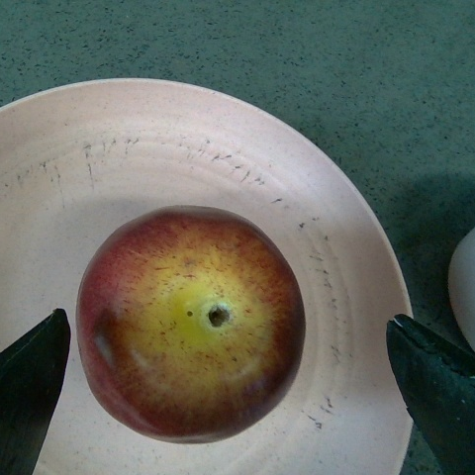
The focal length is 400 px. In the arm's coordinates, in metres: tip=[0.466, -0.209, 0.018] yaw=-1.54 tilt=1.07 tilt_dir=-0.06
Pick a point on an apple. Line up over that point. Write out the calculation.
Apple: at (192, 322)
Going straight down, the gripper lands at: (216, 334)
Gap right in the image ≈ -0.007 m
Gap up in the image ≈ 0.003 m
Image right, in the arm's axes = (cos(yaw), sin(yaw)) = (cos(-1.54), sin(-1.54)) = (0.031, -1.000)
Image up, in the arm's axes = (-sin(yaw), cos(yaw)) = (1.000, 0.031)
Move = gap right × image right + gap up × image up = -0.007 × (0.031, -1.000) + 0.003 × (1.000, 0.031) = (0.003, 0.007) m
New position = tip + move = (0.466, -0.209) + (0.003, 0.007) = (0.469, -0.202) m
Length of the move = √(0.003² + 0.007²) = 0.008 m
Lined up before moving (within 0.02 m)? 0.008 < 0.02, so yes
